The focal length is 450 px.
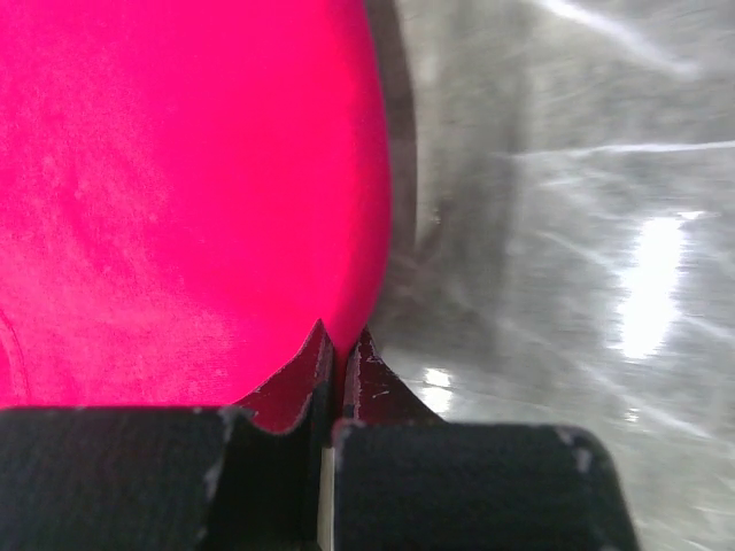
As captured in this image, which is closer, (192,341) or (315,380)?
(315,380)

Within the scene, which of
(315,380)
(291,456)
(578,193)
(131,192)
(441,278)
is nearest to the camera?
(291,456)

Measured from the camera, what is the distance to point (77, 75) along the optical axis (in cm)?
16.6

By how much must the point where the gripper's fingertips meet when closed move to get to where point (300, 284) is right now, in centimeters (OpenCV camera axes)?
(-1.7, -1.6, 0.6)

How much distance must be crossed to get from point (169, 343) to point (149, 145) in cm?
7.9

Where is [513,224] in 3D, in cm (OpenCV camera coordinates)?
(4.3, -1.6, 13.0)

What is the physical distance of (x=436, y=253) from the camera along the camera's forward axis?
0.140 m

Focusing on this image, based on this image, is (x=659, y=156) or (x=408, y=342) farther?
(x=408, y=342)

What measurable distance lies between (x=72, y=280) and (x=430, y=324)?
158 millimetres

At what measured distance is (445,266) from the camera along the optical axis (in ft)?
0.461

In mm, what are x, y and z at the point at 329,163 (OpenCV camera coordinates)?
(-12, -36, 141)

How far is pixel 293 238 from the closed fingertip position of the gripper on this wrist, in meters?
0.036

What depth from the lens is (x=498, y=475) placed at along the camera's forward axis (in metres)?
0.031

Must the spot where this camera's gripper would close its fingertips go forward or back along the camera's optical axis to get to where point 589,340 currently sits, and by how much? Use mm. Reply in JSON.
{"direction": "back", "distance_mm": 19}

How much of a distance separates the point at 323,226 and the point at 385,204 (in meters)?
0.022

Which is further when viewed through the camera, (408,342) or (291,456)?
(408,342)

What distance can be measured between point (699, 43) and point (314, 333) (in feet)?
0.396

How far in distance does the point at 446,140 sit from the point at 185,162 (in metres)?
0.093

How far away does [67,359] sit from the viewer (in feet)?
0.691

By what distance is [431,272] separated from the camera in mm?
143

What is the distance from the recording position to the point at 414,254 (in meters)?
0.143

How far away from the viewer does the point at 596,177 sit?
0.119 meters

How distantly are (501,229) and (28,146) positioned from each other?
191 mm

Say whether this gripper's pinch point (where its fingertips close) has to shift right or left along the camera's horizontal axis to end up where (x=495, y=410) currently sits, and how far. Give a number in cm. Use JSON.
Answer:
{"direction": "right", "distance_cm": 4.9}

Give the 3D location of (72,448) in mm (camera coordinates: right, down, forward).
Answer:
(-21, 12, 32)

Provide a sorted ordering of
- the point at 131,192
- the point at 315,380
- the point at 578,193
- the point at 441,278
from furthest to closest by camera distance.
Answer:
the point at 131,192
the point at 441,278
the point at 578,193
the point at 315,380

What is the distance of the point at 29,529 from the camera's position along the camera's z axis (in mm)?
29
